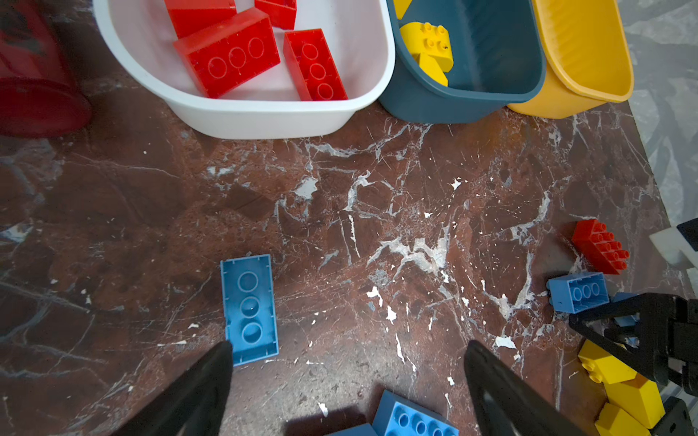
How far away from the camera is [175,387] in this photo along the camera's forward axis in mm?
70

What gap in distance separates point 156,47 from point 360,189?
168mm

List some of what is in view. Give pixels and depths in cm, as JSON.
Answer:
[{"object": "blue lego", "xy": [249, 305], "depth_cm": 16.7}]

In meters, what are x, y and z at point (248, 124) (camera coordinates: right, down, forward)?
(-0.063, -0.055, 0.156)

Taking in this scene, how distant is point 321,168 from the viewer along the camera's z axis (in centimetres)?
21.0

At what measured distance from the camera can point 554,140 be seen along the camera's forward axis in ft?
1.06

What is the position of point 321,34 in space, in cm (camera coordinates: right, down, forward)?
(-2.1, -13.7, 19.7)

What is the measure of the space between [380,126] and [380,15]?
0.271ft

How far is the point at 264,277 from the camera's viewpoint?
0.564ft

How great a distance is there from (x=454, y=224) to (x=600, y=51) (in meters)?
0.29

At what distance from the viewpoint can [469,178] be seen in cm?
26.4

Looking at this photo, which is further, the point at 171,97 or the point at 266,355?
the point at 266,355

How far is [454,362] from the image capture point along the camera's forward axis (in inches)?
8.85

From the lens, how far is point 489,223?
26.4cm

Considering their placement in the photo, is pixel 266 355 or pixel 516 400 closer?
pixel 516 400

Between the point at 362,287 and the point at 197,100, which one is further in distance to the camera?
the point at 362,287

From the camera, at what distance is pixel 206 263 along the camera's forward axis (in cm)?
17.2

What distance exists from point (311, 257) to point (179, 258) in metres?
0.09
